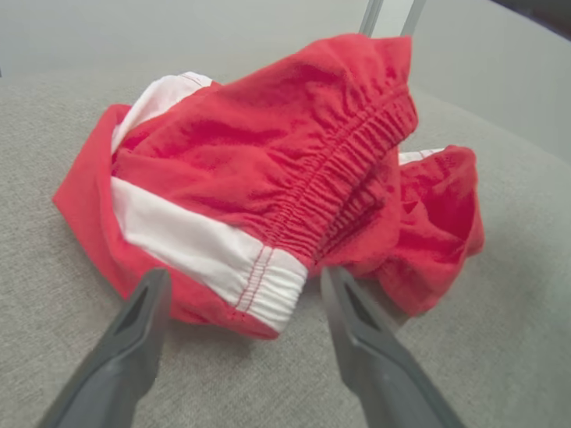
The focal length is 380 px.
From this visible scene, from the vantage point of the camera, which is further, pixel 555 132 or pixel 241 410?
pixel 555 132

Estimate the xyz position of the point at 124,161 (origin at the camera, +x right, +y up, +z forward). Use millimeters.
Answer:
(-63, 21, 148)

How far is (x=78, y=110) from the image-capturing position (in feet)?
0.899

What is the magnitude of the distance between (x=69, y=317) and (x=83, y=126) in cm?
16.3

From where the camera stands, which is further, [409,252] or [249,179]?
[409,252]

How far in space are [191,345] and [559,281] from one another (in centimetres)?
25.3

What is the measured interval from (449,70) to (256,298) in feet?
3.494

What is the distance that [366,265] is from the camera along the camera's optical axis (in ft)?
0.526

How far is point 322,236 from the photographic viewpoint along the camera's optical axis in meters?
0.133

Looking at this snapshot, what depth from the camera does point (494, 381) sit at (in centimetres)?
18.5

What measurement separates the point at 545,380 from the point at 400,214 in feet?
0.404

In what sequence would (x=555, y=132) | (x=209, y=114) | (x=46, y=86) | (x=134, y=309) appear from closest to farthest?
(x=134, y=309)
(x=209, y=114)
(x=46, y=86)
(x=555, y=132)

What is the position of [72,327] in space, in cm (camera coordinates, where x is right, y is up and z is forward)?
(-7.9, -4.2, 13.3)

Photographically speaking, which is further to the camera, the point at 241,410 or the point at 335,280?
the point at 241,410

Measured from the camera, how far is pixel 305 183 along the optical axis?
134 millimetres

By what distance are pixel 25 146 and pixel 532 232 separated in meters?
0.357

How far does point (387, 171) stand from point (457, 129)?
1.105ft

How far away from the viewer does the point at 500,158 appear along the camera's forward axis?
407 mm

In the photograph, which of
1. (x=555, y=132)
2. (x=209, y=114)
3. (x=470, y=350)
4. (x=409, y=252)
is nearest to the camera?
(x=209, y=114)

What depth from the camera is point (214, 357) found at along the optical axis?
143mm

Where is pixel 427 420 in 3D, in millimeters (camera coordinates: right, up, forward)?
(24, -34, 62)

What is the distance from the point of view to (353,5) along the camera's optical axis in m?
1.095

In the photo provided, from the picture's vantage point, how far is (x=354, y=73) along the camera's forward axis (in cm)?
14.7
